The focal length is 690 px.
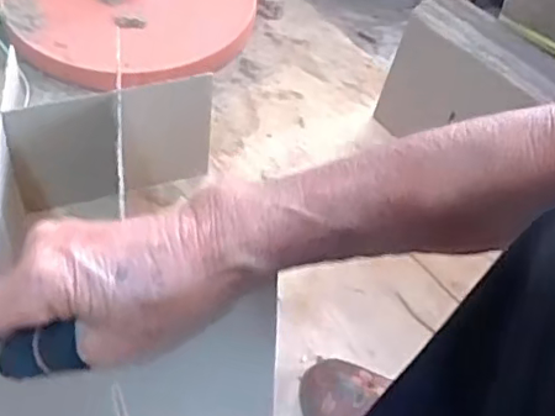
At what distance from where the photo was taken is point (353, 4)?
0.948 meters

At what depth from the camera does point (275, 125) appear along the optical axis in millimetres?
765

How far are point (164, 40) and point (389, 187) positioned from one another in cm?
54.9

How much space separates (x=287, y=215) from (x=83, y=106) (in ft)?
1.084

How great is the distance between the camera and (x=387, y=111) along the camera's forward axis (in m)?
0.743

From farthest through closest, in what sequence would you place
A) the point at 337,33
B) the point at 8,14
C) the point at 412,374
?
the point at 337,33
the point at 8,14
the point at 412,374

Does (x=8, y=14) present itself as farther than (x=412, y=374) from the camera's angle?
Yes

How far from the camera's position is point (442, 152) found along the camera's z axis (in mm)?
324

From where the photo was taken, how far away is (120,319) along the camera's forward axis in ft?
0.951

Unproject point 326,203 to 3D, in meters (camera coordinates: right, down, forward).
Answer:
(0.021, -0.003, 0.311)

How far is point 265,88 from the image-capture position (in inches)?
31.49

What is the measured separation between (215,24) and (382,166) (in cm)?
57.0

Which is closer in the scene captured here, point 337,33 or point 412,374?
point 412,374

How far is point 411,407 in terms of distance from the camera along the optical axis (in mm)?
314

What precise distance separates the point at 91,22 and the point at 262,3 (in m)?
0.226

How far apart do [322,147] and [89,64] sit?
0.894 feet

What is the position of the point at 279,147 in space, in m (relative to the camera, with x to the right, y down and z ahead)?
(0.001, -0.066, 0.744)

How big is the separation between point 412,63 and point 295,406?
1.146 feet

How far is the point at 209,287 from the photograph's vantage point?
300 mm

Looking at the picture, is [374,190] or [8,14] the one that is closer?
[374,190]

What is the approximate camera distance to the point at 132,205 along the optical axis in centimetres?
67.7

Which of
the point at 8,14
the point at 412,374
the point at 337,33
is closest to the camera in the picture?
the point at 412,374

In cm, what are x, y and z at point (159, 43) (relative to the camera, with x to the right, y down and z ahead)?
(-13.8, -19.3, 79.5)
